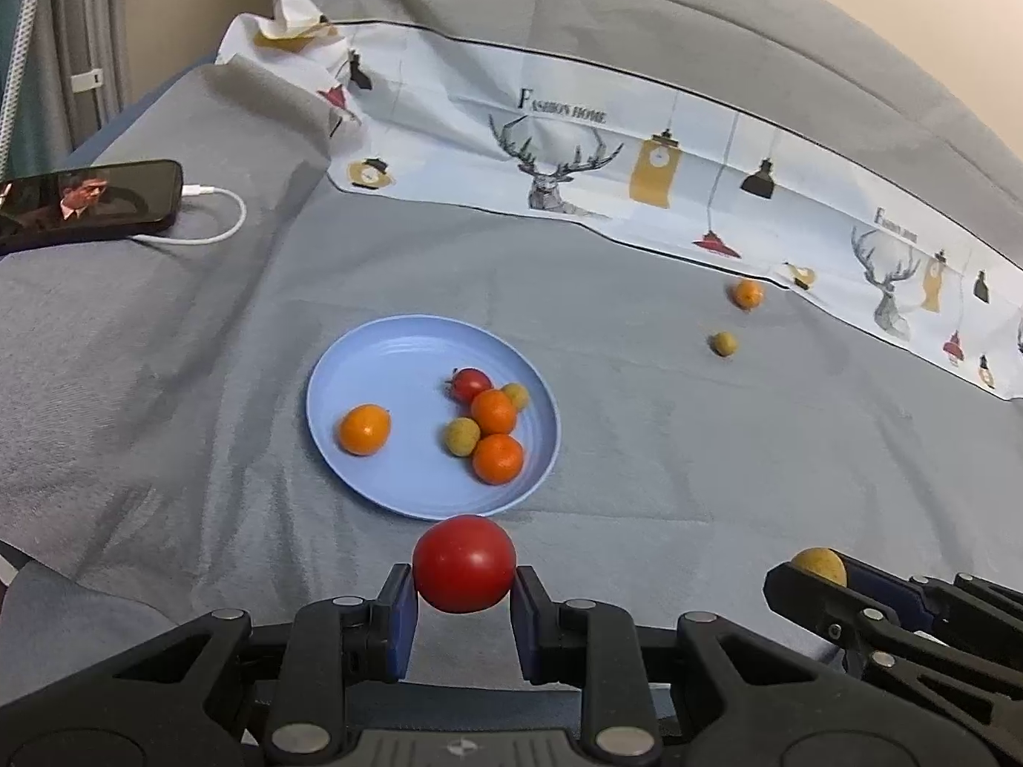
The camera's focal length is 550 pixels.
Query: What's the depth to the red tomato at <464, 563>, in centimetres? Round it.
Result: 13 centimetres
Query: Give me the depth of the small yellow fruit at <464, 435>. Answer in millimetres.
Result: 400 millimetres
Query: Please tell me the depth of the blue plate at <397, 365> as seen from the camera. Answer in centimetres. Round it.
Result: 44 centimetres
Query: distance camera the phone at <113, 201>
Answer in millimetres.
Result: 267 millimetres
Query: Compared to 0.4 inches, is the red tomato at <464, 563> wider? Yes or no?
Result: yes
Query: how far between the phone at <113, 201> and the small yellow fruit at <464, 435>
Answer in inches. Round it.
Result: 12 inches
